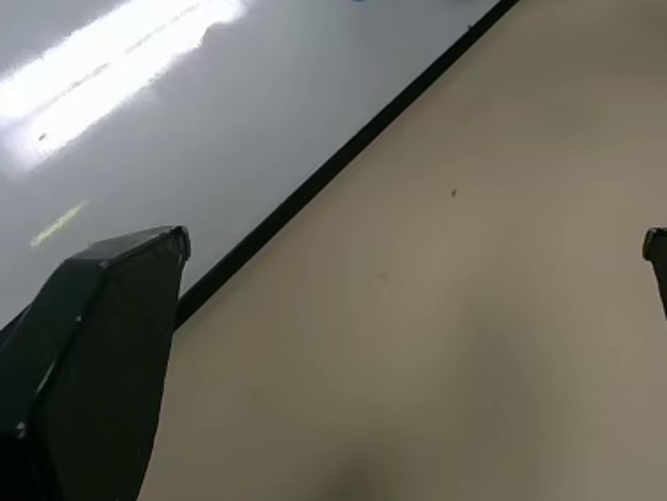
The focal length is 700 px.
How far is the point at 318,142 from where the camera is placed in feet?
0.634

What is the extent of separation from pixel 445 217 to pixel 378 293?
3.2 centimetres

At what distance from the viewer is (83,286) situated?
0.245ft

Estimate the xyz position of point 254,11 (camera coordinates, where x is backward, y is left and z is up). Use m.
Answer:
(-0.187, 0.022, 0.065)

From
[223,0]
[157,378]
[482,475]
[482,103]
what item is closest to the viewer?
[157,378]

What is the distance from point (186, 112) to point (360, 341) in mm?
71

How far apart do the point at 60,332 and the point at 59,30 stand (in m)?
0.114

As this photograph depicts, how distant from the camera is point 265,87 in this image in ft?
0.611

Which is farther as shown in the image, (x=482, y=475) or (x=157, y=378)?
(x=482, y=475)

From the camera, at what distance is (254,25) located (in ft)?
0.614

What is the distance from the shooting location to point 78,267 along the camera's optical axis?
0.257ft

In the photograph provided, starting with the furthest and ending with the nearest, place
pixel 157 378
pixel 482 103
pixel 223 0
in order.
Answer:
pixel 482 103
pixel 223 0
pixel 157 378

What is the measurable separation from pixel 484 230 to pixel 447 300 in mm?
26

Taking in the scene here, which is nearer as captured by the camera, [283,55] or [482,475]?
[482,475]

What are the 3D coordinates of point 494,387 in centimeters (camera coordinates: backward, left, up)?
(-16.4, -3.8, -3.2)

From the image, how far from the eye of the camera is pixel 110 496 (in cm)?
7.5

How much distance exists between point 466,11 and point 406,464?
15.2 centimetres

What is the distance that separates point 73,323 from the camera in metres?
0.069

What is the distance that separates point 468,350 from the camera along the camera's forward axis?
17.1cm

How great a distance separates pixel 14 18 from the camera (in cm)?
15.4

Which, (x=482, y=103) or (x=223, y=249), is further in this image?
(x=482, y=103)

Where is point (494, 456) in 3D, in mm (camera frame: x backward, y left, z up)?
(-154, -35, -45)

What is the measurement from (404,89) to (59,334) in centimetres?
16.3
